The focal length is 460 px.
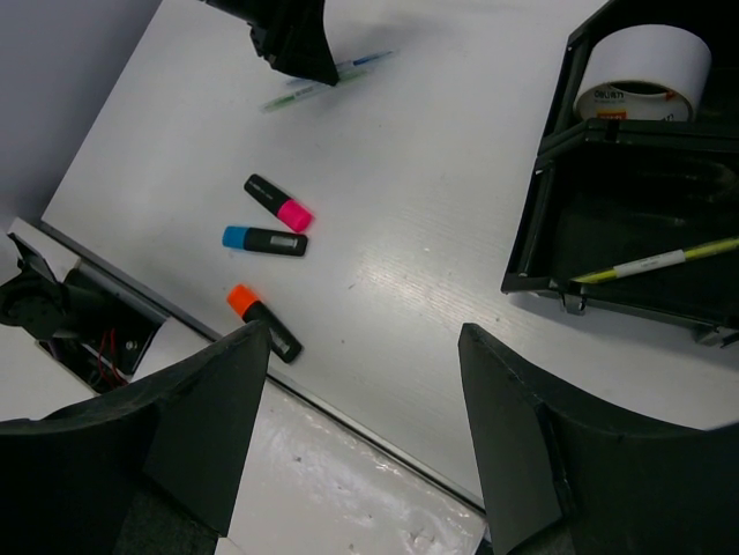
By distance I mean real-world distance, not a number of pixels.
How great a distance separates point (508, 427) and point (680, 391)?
12.02 inches

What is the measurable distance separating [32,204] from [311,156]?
0.518 metres

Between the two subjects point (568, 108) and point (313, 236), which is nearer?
point (568, 108)

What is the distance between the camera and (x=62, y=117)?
70.8cm

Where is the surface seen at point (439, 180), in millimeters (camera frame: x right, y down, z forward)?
(58, -91, 443)

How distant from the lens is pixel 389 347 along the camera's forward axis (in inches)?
16.45

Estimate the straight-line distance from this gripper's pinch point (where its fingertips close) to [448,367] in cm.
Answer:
25.9

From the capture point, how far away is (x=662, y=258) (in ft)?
1.107

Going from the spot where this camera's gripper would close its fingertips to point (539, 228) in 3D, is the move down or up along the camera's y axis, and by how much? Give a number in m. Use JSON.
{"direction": "up", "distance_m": 0.054}

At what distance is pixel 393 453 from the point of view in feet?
1.283

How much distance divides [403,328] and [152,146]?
463mm

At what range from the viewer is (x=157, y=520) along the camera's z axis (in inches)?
3.00

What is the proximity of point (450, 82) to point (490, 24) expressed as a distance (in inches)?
2.89

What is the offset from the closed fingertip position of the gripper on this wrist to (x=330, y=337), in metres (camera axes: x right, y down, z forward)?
(-0.042, 0.042, 0.295)

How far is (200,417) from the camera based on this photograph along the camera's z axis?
0.305 feet

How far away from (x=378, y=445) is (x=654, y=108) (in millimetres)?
365

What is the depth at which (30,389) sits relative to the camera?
0.596 metres

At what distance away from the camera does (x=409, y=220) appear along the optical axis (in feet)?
1.459

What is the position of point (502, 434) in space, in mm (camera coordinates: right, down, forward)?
(26, 34, 95)

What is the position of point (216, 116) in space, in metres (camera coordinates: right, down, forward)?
(-0.215, -0.208, 0.594)

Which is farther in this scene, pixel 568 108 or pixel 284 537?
pixel 284 537

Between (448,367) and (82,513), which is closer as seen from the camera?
(82,513)

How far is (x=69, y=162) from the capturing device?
2.411 ft

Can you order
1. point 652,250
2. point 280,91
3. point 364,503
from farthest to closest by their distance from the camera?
point 280,91, point 364,503, point 652,250

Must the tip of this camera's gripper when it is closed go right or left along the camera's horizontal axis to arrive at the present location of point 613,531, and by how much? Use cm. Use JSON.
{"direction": "right", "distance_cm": 3.5}

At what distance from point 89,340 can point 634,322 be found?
23.16 inches

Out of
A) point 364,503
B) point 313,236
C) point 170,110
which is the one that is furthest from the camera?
point 170,110
